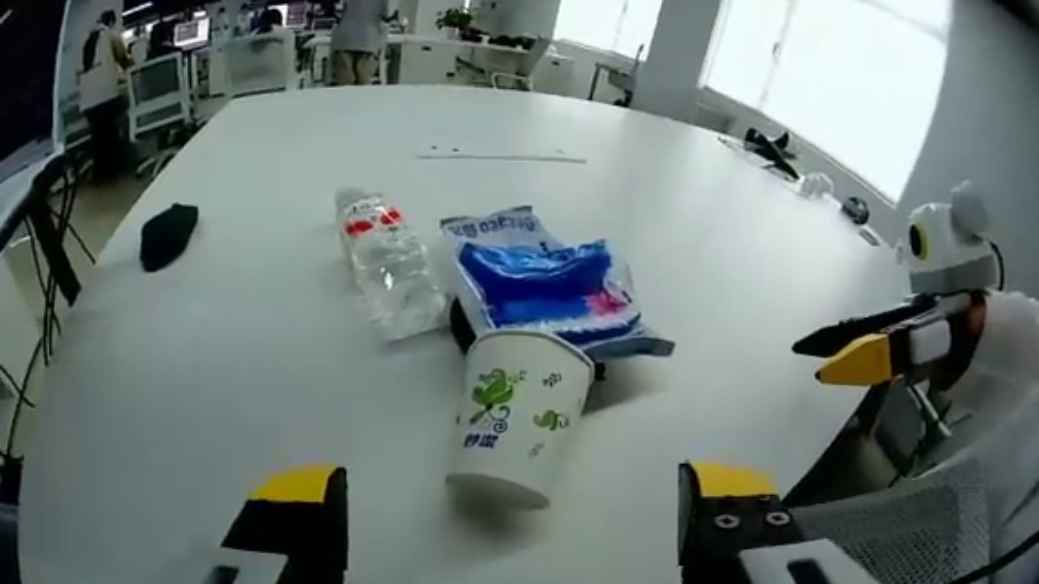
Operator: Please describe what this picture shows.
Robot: The picture shows a white table in an office bearing several everyday items, with black-and-yellow gripper jaws in the foreground, another robotic arm at the right and people in the background.
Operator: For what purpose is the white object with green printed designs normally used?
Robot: Holding beverages for drinking.
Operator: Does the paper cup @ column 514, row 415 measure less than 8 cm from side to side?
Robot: Yes
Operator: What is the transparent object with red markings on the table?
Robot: A plastic bottle.
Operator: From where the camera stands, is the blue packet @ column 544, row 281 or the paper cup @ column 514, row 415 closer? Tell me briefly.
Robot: That's the paper cup.
